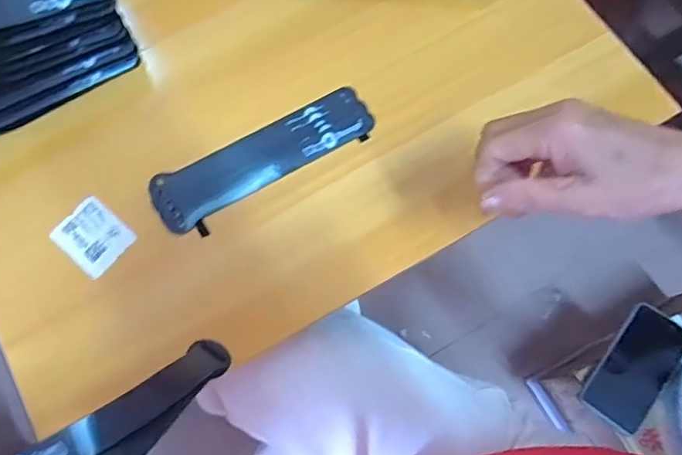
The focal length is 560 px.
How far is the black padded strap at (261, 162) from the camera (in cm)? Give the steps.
Edge pixels: (157, 215), (372, 114)
Real size ~ 20.5 cm
Size in pixels = sqrt((372 - 157)**2 + (215 - 114)**2) = 238 px
Distance from the camera = focal length * real size / size in pixels = 560 * 20.5 / 238 = 48.2 cm
